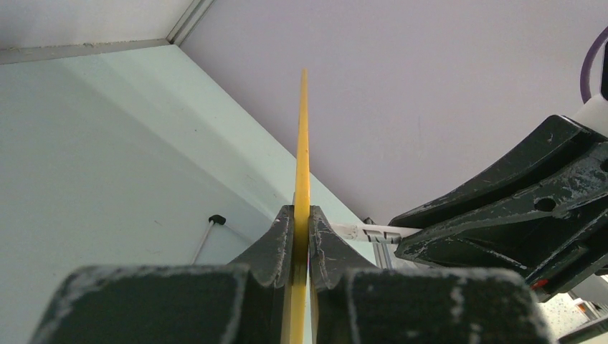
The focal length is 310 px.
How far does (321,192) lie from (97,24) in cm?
56.7

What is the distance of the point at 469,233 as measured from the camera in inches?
7.02

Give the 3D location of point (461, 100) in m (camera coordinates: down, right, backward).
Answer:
(-0.185, 0.400, -0.791)

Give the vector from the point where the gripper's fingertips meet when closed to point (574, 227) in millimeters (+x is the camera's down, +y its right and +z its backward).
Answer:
(11, 146, -15)

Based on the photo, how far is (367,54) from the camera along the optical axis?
76.0 cm

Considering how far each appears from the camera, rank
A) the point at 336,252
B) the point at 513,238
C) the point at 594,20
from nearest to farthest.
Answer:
the point at 336,252
the point at 513,238
the point at 594,20

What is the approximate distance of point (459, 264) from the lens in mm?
191

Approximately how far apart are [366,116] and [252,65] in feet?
1.06

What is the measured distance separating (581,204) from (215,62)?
79.0cm

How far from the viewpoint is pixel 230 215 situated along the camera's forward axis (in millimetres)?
463

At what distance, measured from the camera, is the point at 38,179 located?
0.29 meters

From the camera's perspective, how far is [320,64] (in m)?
0.77

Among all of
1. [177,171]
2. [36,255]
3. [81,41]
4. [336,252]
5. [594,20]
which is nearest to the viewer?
[336,252]

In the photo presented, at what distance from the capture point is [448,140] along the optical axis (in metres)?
0.84

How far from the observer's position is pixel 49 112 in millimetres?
344

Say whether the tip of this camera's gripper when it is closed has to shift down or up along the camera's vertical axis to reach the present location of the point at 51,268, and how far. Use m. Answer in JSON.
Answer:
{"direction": "down", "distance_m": 0.059}

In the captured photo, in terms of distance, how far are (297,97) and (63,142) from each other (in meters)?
0.56

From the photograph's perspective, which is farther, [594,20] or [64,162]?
[594,20]

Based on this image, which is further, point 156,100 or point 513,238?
point 156,100

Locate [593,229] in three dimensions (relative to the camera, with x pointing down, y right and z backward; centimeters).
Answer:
(3.2, 15.8, -16.9)

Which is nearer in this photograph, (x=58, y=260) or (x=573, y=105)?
(x=58, y=260)

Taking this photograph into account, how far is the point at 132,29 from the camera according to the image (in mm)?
583

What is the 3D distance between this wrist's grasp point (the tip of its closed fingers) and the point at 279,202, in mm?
460

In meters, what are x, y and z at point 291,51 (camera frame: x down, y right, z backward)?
(-0.300, -0.037, -0.766)

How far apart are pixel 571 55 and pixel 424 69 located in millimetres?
341

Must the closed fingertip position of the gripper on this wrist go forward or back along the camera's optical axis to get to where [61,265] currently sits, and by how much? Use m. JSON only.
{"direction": "forward", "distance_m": 0.105}

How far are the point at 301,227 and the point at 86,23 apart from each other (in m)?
0.54
